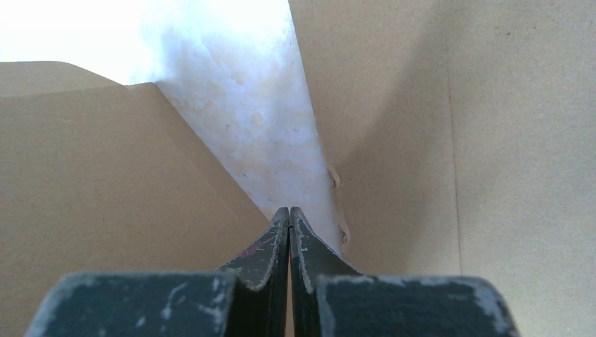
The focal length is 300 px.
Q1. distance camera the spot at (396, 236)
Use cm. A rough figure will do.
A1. 16

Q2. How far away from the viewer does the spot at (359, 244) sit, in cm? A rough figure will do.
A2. 17

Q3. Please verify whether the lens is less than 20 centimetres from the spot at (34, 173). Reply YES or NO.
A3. YES.

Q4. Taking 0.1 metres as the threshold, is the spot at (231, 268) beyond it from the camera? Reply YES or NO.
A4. NO.

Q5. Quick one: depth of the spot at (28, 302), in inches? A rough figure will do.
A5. 4

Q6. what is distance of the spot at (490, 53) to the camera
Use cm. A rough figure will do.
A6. 11

